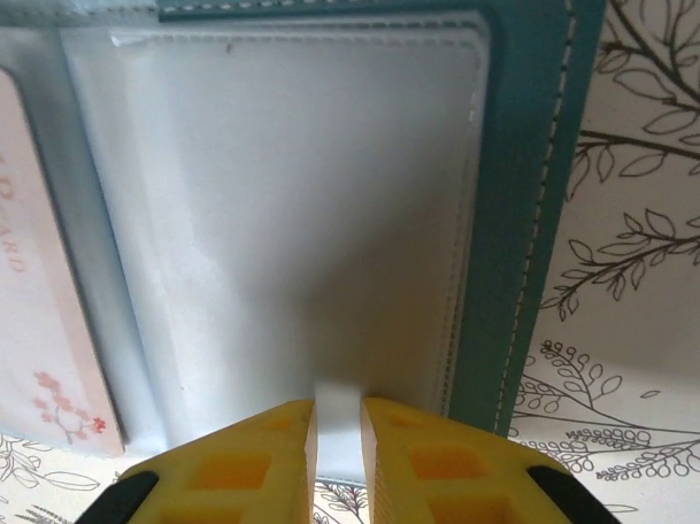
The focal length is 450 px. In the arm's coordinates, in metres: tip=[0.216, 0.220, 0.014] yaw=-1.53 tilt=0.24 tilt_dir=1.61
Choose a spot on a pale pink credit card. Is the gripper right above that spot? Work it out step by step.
Pale pink credit card: at (35, 385)
Where the gripper would land: (341, 417)
Error right in the image ≈ -0.069 m
Error up in the image ≈ 0.002 m
Image right, in the arm's axes = (cos(yaw), sin(yaw)) = (cos(-1.53), sin(-1.53)) = (0.041, -0.999)
Image up, in the arm's axes = (-sin(yaw), cos(yaw)) = (0.999, 0.041)
Move = error right · image right + error up · image up = -0.069 · (0.041, -0.999) + 0.002 · (0.999, 0.041) = (-0.001, 0.069) m
Target = tip + move = (0.216, 0.220) + (-0.001, 0.069) = (0.215, 0.289) m
Distance to move = √((-0.001)² + 0.069²) = 0.069 m
Lined up (within 0.02 m)? 0.069 ≥ 0.02, so no
